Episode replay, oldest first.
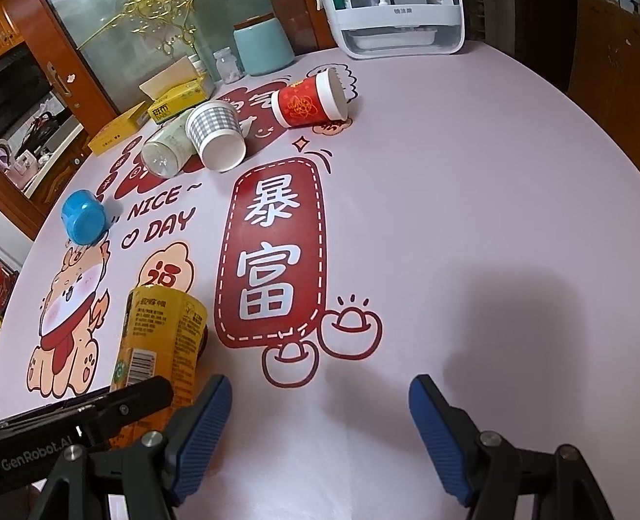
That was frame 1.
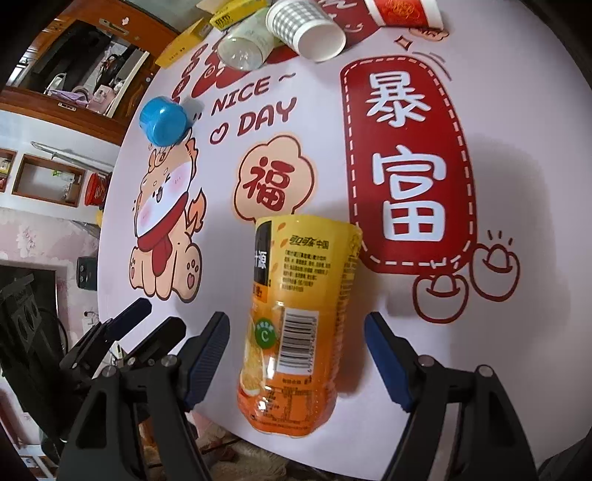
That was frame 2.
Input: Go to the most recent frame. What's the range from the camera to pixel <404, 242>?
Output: Approx. 13.5 cm
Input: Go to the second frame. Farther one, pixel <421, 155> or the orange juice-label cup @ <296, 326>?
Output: Pixel <421, 155>
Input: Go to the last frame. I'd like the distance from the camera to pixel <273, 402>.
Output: Approx. 9.8 cm
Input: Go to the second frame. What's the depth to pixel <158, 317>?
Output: Approx. 25.0 cm
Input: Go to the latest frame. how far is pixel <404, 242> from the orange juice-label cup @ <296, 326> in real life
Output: Approx. 8.8 cm
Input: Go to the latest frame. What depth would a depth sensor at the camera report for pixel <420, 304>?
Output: Approx. 12.7 cm
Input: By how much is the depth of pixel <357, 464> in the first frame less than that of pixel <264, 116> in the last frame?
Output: 5.9 cm
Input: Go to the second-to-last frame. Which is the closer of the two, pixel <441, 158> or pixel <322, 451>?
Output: Pixel <322, 451>
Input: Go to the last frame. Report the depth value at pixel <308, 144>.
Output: Approx. 17.4 cm
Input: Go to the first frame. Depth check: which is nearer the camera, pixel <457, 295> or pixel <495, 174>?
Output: Pixel <457, 295>
